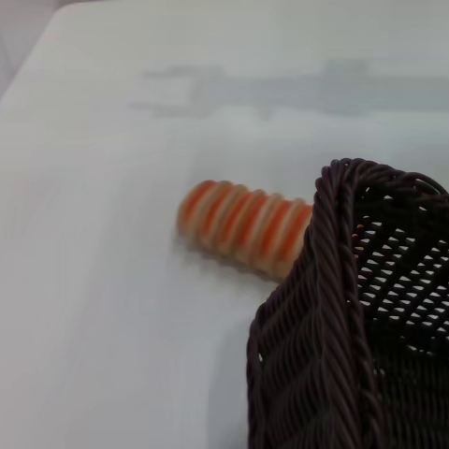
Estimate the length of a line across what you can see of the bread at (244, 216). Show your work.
Real size: about 6.2 cm
Opposite edges: (227, 259), (255, 190)
Size in the image = sqrt((255 - 227)^2 + (259 - 190)^2) = 74 px
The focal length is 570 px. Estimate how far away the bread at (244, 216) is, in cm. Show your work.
Distance = focal length * real size / size in the image = 570 * 6.2 / 74 = 47.8 cm
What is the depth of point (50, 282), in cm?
48.8
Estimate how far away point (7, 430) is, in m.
0.40
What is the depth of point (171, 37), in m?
0.73
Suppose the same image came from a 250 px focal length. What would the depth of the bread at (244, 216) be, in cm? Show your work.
Distance = focal length * real size / size in the image = 250 * 6.2 / 74 = 20.9 cm
